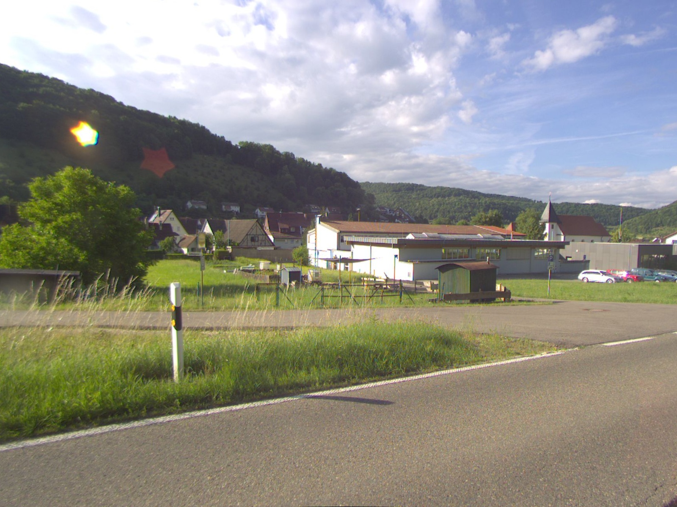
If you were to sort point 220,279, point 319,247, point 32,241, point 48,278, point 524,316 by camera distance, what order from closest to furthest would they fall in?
point 524,316 → point 48,278 → point 32,241 → point 220,279 → point 319,247

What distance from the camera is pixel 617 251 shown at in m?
73.2

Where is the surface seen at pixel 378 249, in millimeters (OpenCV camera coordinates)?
(5448, -532, 55844)

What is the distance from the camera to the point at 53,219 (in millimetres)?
27557

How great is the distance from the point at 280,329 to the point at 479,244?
5158 cm

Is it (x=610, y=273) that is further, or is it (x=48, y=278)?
(x=610, y=273)

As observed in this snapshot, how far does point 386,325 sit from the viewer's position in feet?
23.5

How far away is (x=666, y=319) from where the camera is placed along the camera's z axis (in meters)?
10.2

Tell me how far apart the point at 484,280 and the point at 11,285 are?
22.8m

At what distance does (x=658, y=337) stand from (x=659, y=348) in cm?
111

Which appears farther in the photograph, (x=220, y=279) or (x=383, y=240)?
(x=383, y=240)

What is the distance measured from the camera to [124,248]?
30338 mm

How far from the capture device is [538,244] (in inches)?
2494

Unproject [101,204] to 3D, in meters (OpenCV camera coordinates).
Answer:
(-16.60, -3.32, 29.73)

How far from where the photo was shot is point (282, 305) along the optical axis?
657 inches

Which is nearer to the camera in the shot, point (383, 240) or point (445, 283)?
point (445, 283)

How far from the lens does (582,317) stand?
430 inches

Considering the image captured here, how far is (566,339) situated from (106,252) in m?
30.6

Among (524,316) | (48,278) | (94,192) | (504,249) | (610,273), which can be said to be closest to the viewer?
(524,316)

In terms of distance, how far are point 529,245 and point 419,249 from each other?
2047 cm

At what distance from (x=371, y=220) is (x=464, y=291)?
58.2 m

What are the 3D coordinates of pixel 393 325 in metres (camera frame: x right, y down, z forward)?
(0.87, 1.11, 6.57)

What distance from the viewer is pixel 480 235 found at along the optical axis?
56502 millimetres
